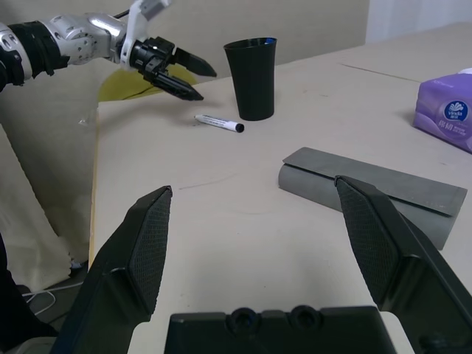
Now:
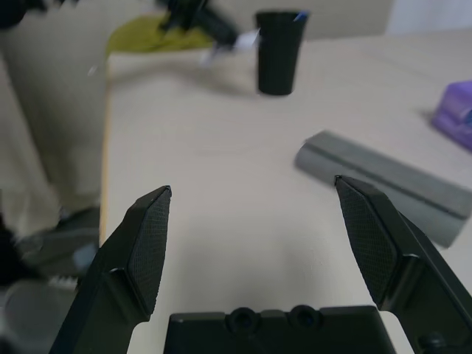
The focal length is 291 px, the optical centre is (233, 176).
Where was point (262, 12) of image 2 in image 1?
[233, 42]
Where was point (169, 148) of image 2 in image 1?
[155, 187]
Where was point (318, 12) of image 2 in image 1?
[296, 35]
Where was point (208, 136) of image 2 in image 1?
[193, 169]
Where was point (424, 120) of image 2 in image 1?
[406, 123]
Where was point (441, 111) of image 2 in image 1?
[418, 111]
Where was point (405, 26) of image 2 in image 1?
[382, 34]
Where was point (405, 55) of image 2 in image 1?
[382, 61]
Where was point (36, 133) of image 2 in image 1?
[40, 189]
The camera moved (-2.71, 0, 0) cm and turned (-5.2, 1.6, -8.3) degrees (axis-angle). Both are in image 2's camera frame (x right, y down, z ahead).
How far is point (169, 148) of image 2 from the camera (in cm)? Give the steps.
Same point in image 1: (155, 187)
Lens distortion: small
Corrected for the turn = (155, 187) rotated by (5.2, -1.6, 8.3) degrees = (147, 149)
Parallax in x = 147 - 169 = -22 px
Pixels from centre = 147 - 233 = -86 px
Depth = (focal length * move right - pixels from centre * move ahead) / parallax = (291 * (-2.71) - (-86) * 0) / (-22) = (-788.61 - 0) / (-22) = -788.61 / (-22) = 35.8 cm
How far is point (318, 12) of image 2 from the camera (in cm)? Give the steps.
Same point in image 1: (296, 35)
Lens distortion: small
Corrected for the turn = (296, 35) rotated by (5.2, -1.6, 8.3) degrees = (313, 13)
Parallax in x = 313 - 318 = -5 px, too small to triangulate
Depth by eye: about 124.5 cm
